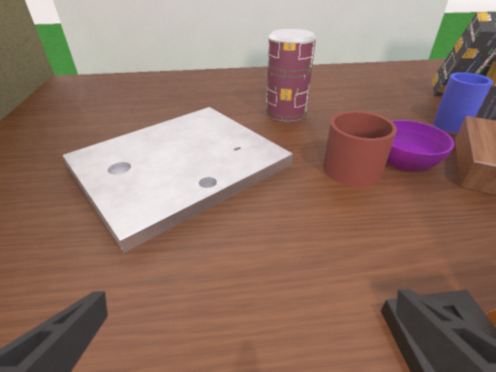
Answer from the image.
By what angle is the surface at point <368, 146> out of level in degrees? 90
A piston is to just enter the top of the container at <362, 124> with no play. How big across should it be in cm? 6.3
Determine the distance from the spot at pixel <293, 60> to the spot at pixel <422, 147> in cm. 21.0
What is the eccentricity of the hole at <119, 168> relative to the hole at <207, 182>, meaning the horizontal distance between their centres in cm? 10.9
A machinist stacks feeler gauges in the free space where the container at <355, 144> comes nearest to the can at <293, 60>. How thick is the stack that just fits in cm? 10.2
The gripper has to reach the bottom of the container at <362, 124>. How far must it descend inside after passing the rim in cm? 5.5
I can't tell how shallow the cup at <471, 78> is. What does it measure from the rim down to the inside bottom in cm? 6.9
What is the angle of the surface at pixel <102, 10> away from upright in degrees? 0
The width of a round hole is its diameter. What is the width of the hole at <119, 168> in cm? 2.6
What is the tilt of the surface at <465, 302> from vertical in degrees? 90
